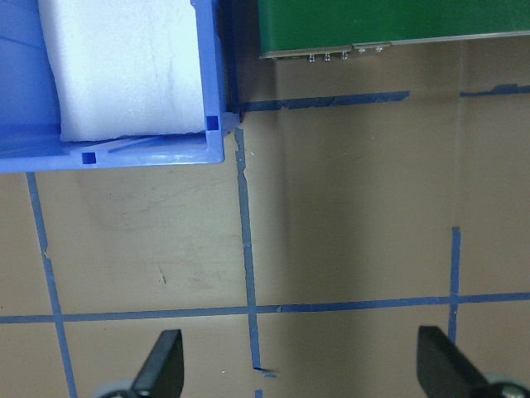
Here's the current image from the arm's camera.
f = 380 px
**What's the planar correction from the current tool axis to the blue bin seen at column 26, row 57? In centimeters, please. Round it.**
23 cm left and 17 cm up

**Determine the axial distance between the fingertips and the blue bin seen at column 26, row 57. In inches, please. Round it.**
approximately 8 in

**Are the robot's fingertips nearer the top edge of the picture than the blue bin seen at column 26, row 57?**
no

